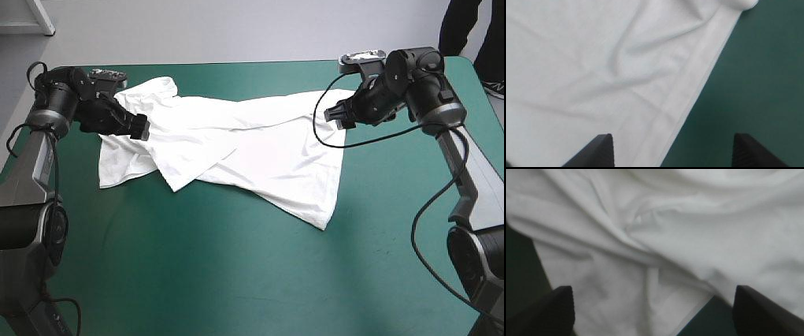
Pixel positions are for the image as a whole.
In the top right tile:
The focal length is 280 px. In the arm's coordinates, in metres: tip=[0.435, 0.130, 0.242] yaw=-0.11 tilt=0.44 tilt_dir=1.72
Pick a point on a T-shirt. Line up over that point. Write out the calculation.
T-shirt: pixel (588, 64)
Going straight down, the gripper lands at: (688, 122)
Error right in the image ≈ -0.105 m
Error up in the image ≈ 0.057 m
Image right, in the arm's axes = (cos(yaw), sin(yaw)) = (cos(-0.11), sin(-0.11)) = (0.994, -0.110)
Image up, in the arm's axes = (-sin(yaw), cos(yaw)) = (0.110, 0.994)
Move = error right × image right + error up × image up = -0.105 × (0.994, -0.110) + 0.057 × (0.110, 0.994) = (-0.098, 0.068) m
Goal = tip + move = (0.435, 0.130) + (-0.098, 0.068) = (0.337, 0.198) m
Length of the move = √((-0.098)² + 0.068²) = 0.119 m
Lined up before moving (within 0.02 m)? 0.119 ≥ 0.02, so no
